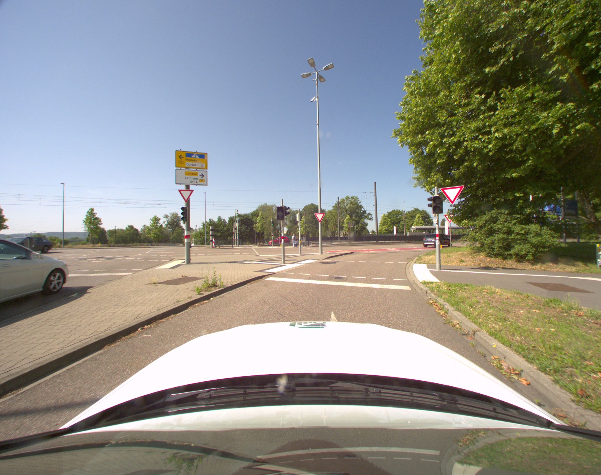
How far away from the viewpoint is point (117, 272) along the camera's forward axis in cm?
955

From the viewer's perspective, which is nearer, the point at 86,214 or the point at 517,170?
the point at 517,170

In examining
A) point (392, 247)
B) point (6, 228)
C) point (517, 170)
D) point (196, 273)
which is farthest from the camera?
point (6, 228)

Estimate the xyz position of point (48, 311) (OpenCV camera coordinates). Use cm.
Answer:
(-480, 140, 422)

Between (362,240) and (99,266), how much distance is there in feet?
88.4

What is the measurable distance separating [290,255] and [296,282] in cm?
986

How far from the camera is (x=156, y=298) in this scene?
5188mm

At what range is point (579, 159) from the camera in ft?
47.9

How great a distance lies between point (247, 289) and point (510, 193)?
13.0 metres

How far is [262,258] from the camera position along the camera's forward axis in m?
15.3

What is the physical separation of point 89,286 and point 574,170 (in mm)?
24414

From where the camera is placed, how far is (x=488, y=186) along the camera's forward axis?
38.7 feet

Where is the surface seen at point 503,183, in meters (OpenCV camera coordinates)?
(11.18, -2.90, 12.65)

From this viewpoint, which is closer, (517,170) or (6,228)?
(517,170)

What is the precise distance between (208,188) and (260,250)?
34.4 ft

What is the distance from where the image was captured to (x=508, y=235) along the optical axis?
1105cm

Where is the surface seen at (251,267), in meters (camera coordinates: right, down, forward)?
(-2.54, 1.49, 10.70)

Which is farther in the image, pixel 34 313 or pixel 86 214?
pixel 86 214

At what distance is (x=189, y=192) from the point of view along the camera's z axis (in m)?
12.3

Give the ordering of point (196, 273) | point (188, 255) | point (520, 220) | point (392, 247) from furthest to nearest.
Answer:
point (392, 247) → point (188, 255) → point (520, 220) → point (196, 273)

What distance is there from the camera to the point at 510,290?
572 cm

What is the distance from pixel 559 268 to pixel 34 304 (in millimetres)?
17825

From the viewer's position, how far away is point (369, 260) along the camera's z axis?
44.0 ft
